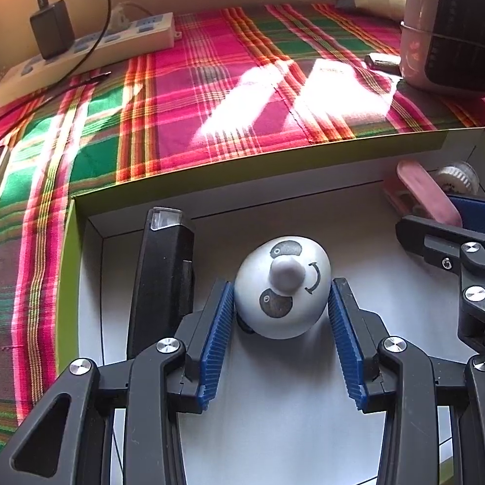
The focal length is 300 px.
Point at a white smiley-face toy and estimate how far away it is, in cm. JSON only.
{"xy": [281, 285], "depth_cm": 10.6}
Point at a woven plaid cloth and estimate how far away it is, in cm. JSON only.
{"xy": [273, 77], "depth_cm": 24.1}
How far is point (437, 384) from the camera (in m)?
0.063
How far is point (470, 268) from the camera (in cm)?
9.0
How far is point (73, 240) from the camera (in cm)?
10.8
